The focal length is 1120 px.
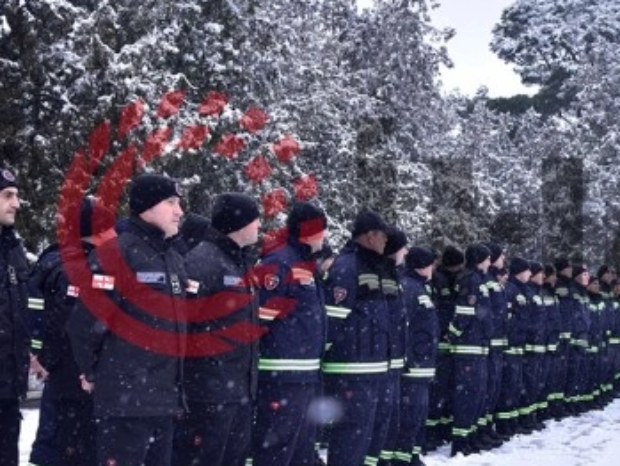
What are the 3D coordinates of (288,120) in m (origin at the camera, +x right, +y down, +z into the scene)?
(-0.50, -2.68, 26.86)

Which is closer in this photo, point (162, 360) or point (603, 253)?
point (162, 360)

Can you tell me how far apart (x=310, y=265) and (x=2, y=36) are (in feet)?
44.5

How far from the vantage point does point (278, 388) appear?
7516 mm

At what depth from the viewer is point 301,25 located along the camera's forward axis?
3386cm

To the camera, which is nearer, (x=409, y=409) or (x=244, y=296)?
(x=244, y=296)

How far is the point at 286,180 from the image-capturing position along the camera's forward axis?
26.8 metres

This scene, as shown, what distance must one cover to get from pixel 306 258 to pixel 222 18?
17969mm

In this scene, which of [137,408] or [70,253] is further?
[70,253]

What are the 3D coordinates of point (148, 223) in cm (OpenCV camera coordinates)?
(-86, -5, 617)

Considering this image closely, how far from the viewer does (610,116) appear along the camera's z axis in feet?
157

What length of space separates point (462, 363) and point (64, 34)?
1195 cm

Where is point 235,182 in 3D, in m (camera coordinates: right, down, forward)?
(-1.60, -1.10, 24.58)

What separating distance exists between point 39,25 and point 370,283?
527 inches

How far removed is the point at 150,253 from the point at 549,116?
187 ft

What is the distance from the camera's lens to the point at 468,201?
114 feet

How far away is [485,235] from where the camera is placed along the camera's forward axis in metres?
36.7

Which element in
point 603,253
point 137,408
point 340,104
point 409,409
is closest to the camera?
point 137,408

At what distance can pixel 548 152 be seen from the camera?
159 ft

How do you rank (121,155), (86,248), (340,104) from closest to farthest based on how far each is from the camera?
(86,248) < (121,155) < (340,104)

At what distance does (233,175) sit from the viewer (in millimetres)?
24377

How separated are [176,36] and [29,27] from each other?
160 inches

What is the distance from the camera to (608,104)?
157 feet
